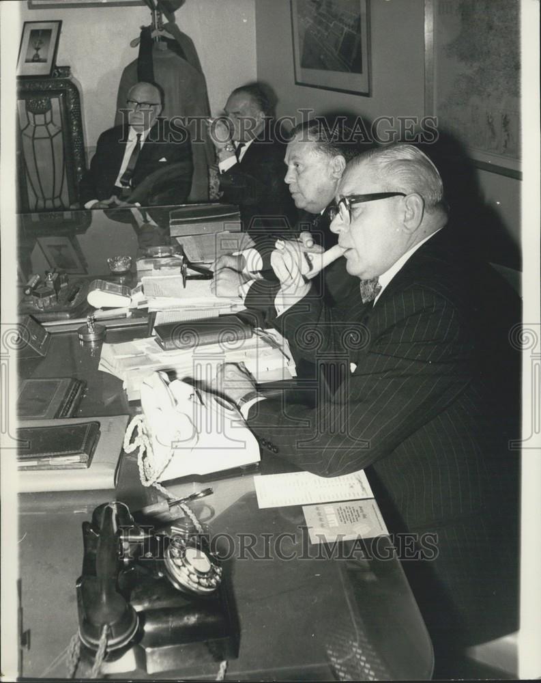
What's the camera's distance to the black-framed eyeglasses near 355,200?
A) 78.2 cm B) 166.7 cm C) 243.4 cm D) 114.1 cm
B)
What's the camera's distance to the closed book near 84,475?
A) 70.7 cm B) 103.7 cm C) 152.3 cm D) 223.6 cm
C)
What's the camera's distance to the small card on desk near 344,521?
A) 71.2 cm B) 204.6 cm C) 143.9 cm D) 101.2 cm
C)
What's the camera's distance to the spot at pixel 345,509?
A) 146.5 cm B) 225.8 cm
A)
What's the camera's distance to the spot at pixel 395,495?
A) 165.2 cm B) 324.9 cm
A)
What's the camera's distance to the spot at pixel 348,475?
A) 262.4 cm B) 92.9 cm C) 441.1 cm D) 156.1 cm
D)
